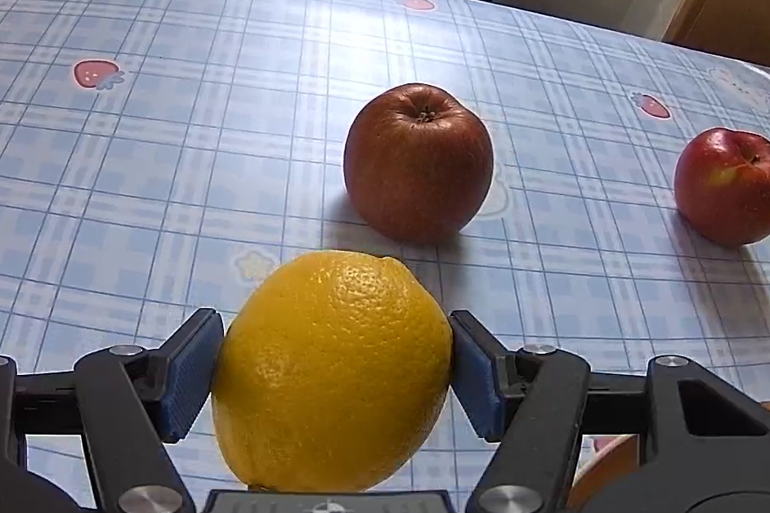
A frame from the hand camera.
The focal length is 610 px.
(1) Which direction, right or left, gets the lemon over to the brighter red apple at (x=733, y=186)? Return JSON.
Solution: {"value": "right"}
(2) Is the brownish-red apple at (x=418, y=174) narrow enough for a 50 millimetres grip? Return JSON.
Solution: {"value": false}
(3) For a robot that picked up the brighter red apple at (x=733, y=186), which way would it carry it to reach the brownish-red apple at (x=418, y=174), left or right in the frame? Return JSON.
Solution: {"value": "left"}
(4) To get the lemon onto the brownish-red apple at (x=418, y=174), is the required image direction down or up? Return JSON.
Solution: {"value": "up"}
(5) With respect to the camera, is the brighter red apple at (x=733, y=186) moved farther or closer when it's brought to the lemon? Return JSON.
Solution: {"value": "closer"}
